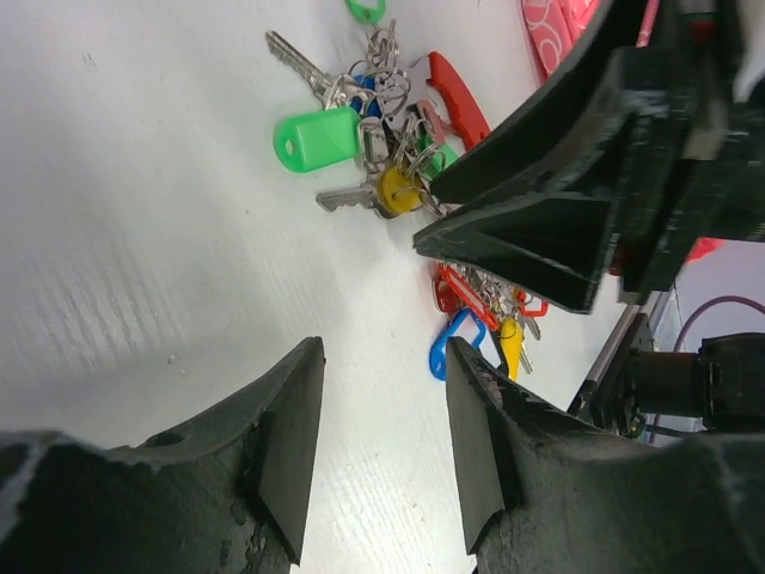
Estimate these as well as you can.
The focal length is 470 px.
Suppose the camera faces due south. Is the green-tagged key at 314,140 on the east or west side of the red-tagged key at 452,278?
east
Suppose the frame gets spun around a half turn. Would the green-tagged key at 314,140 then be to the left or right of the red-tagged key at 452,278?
right
